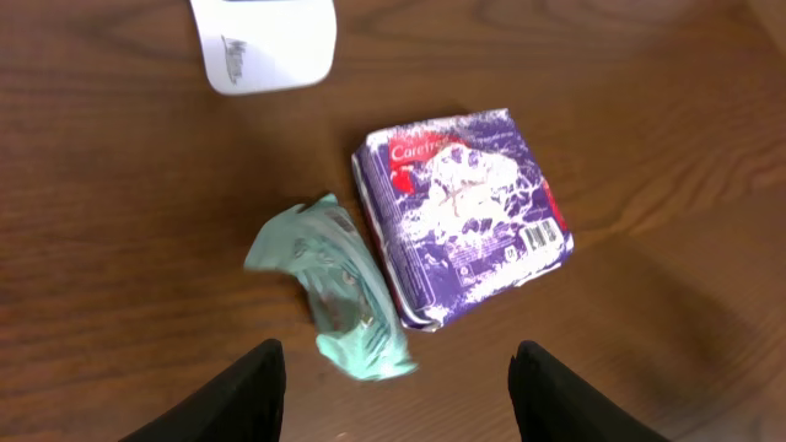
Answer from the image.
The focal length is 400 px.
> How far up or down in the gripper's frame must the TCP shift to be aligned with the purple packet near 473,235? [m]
0.039 m down
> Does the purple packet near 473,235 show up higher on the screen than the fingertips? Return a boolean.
true
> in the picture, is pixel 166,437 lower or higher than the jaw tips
lower
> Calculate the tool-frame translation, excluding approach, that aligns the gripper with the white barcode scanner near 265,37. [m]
0.082 m to the left; 0.066 m up
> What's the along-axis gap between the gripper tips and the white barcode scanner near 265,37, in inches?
8.1 in
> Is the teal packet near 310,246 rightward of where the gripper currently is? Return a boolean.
false
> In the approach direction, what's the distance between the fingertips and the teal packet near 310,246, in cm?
12.3 cm
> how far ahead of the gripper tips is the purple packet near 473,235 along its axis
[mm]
138 mm
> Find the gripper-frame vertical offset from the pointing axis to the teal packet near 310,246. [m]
0.038 m down
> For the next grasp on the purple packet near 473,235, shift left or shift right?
right
